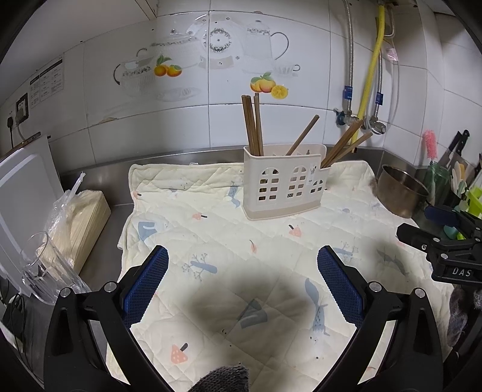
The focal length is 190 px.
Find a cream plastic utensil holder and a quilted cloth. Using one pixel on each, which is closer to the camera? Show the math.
Cream plastic utensil holder: at (282, 185), depth ≈ 36.0 cm
Quilted cloth: at (243, 293), depth ≈ 24.7 cm
Comparison: 24.7 < 36.0
Closer to the camera: quilted cloth
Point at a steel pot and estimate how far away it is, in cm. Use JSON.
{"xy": [399, 191], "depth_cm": 36.1}
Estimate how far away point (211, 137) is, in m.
0.440
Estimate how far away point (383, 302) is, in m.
0.050
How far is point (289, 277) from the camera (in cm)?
26.9
